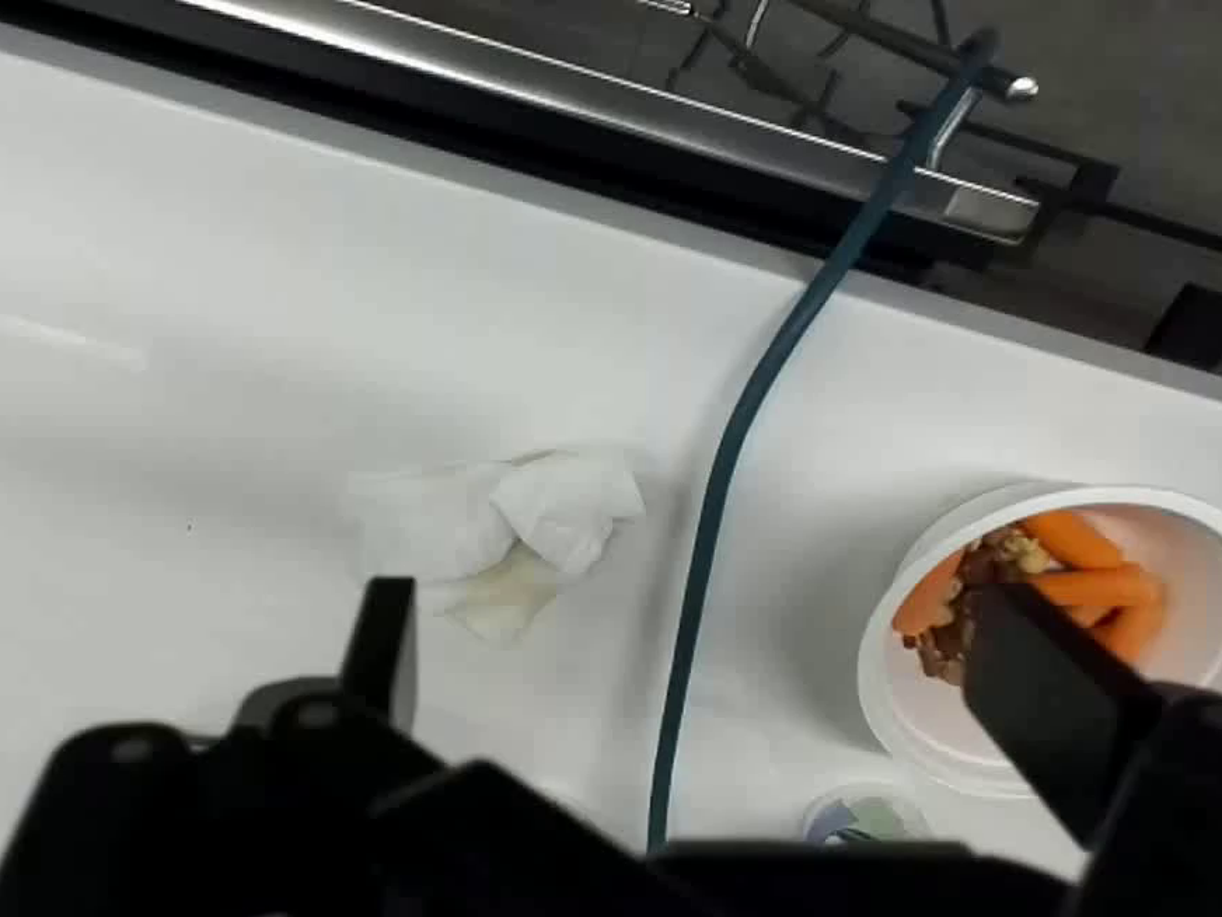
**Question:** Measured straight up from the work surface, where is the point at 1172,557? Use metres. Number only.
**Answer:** 0.019

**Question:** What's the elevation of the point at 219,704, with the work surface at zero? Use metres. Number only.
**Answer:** 0.000

